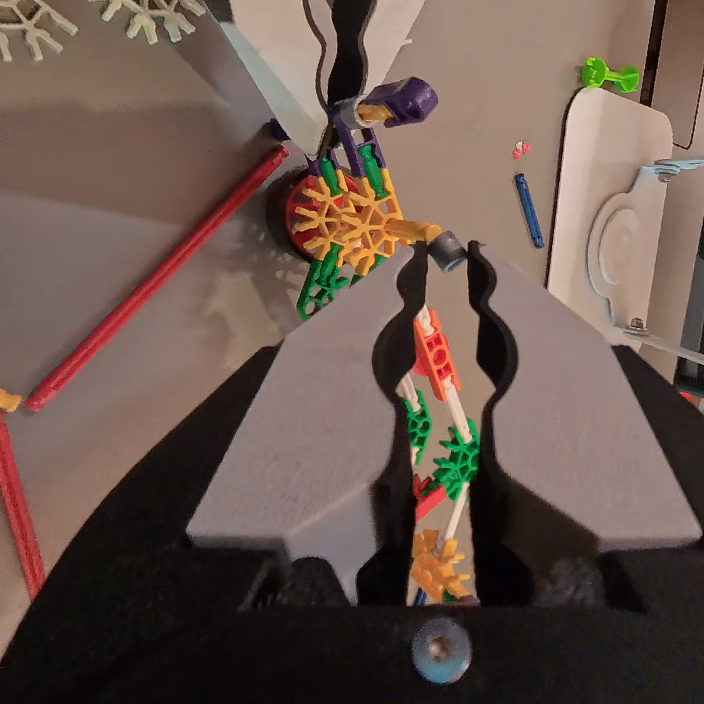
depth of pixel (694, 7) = 36.7cm.
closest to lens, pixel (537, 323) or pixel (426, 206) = Pixel (537, 323).
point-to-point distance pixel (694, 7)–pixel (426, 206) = 34.8cm.
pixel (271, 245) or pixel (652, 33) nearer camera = Pixel (271, 245).
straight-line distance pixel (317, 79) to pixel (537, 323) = 10.0cm.
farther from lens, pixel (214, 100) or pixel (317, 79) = Pixel (214, 100).
